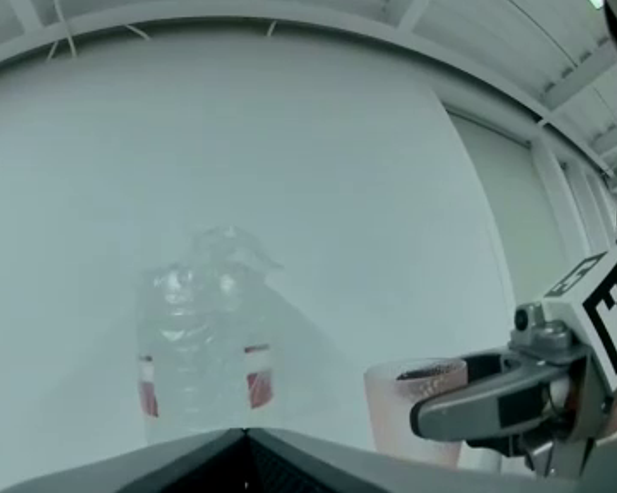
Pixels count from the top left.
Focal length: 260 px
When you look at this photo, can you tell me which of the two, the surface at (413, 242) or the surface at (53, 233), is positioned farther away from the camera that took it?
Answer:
The surface at (413, 242).
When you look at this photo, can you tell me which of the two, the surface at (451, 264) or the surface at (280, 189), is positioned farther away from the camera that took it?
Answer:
The surface at (451, 264).
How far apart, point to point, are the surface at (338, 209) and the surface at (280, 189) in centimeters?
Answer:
21.9cm.
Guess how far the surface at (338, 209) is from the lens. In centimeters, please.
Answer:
95.7cm.
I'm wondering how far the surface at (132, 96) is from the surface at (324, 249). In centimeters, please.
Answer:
99.2cm.
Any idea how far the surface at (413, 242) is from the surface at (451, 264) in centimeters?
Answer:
21.1cm.
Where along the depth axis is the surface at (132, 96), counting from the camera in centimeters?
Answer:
86.3cm.
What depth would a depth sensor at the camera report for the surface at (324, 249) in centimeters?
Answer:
88.6cm.
